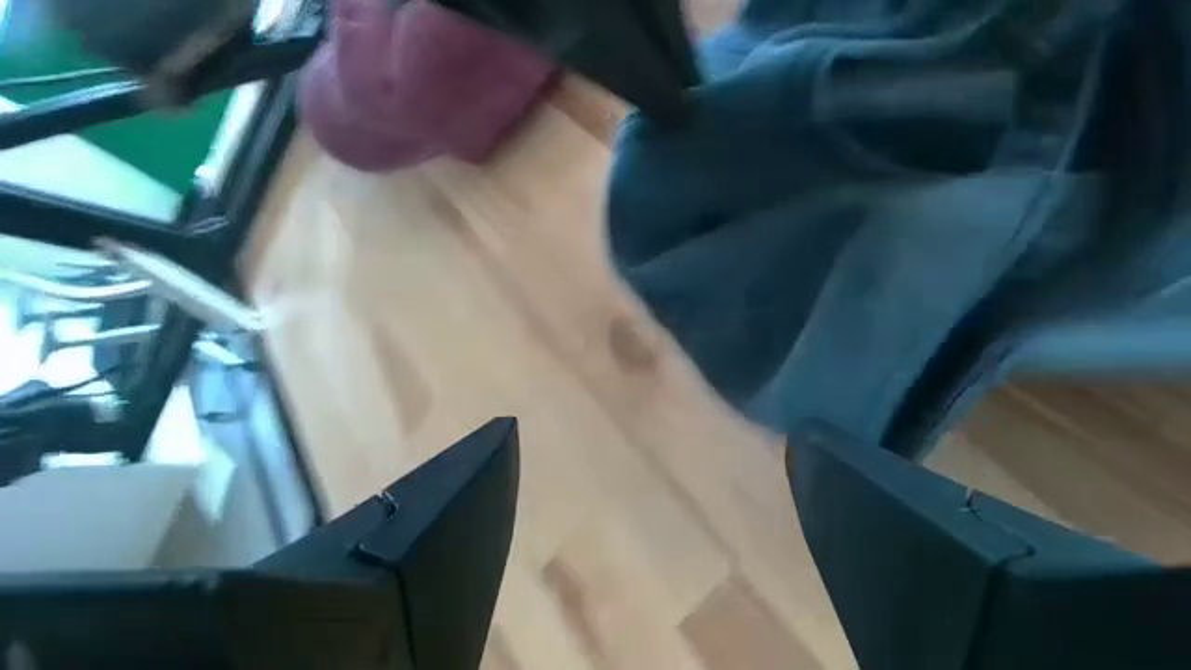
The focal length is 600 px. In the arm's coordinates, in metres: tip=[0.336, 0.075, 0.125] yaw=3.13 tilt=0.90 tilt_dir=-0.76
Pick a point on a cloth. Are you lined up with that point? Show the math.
Cloth: pixel (423, 84)
Spot straight below the gripper: (902, 452)
Offset right in the picture ~ -0.202 m
Offset up in the picture ~ 0.195 m
Picture right, in the arm's axes = (cos(yaw), sin(yaw)) = (cos(3.13), sin(3.13)) = (-1.000, 0.012)
Picture up, in the arm's axes = (-sin(yaw), cos(yaw)) = (-0.012, -1.000)
Move = offset right * picture right + offset up * picture up = -0.202 * (-1.000, 0.012) + 0.195 * (-0.012, -1.000) = (0.200, -0.197) m
Goal = tip + move = (0.336, 0.075) + (0.200, -0.197) = (0.536, -0.122) m
Distance to move = sqrt(0.200**2 + (-0.197)**2) = 0.281 m
Lined up (within 0.02 m)? 0.281 >= 0.02, so no
